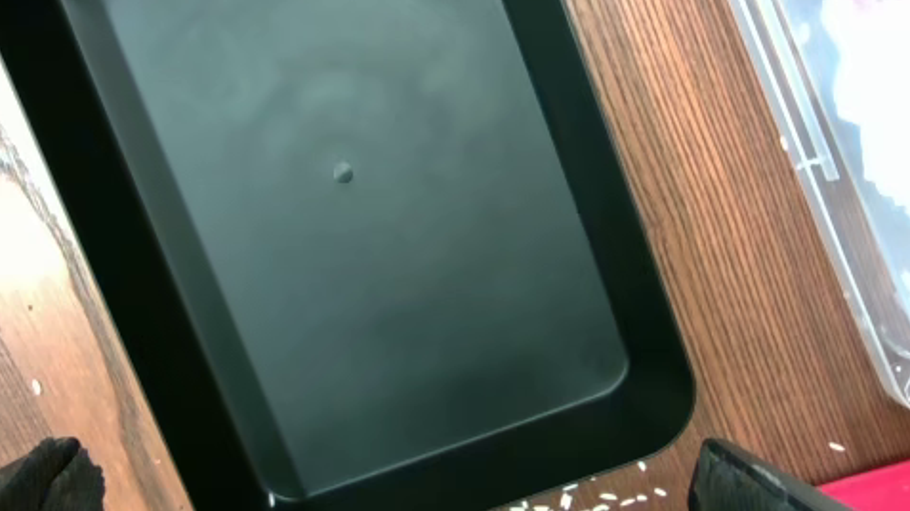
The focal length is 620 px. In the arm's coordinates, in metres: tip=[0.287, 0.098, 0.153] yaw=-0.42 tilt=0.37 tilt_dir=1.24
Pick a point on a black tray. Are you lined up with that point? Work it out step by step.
Black tray: at (338, 174)
Going straight down, the gripper lands at: (405, 301)
Offset right in the image ≈ -0.029 m
Offset up in the image ≈ 0.052 m
Image right, in the arm's axes = (cos(yaw), sin(yaw)) = (cos(-0.42), sin(-0.42)) = (0.913, -0.408)
Image up, in the arm's axes = (-sin(yaw), cos(yaw)) = (0.408, 0.913)
Move = offset right * image right + offset up * image up = -0.029 * (0.913, -0.408) + 0.052 * (0.408, 0.913) = (-0.005, 0.059) m
Target = tip + move = (0.287, 0.098) + (-0.005, 0.059) = (0.282, 0.157) m
Length of the move = sqrt((-0.005)^2 + 0.059^2) = 0.059 m
Lined up (within 0.02 m)? 0.059 >= 0.02, so no
